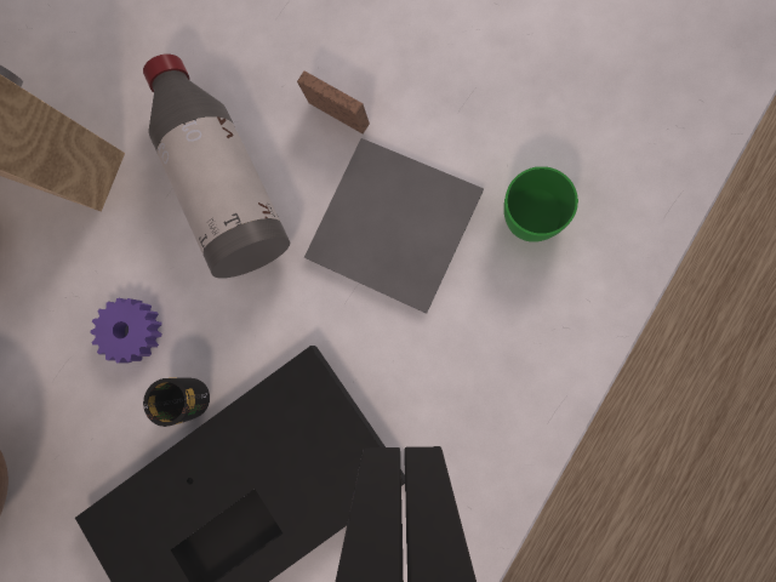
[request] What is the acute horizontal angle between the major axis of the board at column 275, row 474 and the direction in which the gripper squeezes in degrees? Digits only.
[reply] 34
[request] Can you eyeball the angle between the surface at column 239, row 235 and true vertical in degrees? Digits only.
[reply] 78
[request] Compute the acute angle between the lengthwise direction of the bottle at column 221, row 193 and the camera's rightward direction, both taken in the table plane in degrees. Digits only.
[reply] 63
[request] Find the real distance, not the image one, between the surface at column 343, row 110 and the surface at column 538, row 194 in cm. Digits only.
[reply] 15.3
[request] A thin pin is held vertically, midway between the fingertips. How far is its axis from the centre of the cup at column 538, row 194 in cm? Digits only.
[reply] 14.9
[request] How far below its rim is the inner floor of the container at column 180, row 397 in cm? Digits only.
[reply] 3.4
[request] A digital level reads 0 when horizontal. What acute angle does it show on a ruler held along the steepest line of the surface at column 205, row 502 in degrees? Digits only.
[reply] 0
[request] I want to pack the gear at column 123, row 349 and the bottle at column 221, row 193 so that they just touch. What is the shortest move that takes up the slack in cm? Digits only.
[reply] 6.2
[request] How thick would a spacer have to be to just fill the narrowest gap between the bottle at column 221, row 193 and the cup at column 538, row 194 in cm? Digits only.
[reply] 15.1
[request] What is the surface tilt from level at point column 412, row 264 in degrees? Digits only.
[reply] 0
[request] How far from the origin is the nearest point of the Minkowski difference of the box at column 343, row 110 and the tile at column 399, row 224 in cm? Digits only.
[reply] 0.5
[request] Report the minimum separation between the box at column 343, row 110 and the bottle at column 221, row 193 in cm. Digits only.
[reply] 5.5
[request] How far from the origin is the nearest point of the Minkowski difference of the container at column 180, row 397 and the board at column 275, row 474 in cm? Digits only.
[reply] 0.8
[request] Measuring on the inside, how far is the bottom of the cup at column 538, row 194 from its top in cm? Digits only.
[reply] 3.4
